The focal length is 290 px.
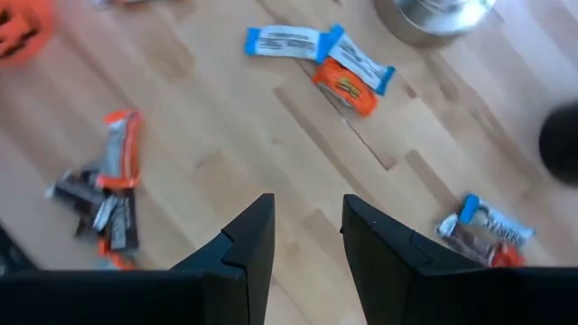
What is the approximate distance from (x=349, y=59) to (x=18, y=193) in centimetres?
38.8

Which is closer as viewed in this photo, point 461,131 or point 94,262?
point 94,262

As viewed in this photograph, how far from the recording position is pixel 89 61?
0.325 metres

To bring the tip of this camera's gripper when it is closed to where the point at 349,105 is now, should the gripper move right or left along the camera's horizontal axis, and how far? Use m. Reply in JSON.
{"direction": "right", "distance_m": 0.058}

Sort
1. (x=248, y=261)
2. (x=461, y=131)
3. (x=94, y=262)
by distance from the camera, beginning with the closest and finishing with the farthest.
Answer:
(x=248, y=261), (x=94, y=262), (x=461, y=131)

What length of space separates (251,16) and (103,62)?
17.4 cm

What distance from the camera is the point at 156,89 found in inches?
12.89

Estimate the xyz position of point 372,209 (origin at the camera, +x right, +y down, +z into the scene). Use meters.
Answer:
(0.026, 0.015, 0.089)

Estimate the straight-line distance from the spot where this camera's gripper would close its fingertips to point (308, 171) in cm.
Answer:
22.5

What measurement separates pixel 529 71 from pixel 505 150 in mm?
102

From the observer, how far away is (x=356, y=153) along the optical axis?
33.8 centimetres

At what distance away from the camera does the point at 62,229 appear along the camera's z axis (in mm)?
316

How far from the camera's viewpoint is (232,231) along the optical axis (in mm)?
76

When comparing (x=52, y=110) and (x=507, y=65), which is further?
(x=507, y=65)

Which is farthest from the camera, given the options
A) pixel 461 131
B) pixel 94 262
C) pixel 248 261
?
pixel 461 131

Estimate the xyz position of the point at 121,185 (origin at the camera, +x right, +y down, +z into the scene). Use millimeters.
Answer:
(-174, 26, 308)

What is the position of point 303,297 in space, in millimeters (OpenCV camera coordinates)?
(19, 153, 328)

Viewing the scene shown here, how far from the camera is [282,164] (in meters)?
0.332

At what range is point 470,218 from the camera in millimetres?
331

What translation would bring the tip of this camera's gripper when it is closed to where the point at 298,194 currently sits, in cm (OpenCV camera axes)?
(0.2, 2.0, 22.3)

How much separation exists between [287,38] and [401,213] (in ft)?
0.770

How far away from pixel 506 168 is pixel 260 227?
38.0 cm

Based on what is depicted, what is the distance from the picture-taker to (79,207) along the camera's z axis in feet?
0.982

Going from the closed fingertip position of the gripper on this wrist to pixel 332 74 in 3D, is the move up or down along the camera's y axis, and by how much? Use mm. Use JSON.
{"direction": "up", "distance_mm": 113}

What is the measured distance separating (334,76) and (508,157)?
9.14 inches

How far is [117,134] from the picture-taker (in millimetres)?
309

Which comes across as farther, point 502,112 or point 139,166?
point 502,112
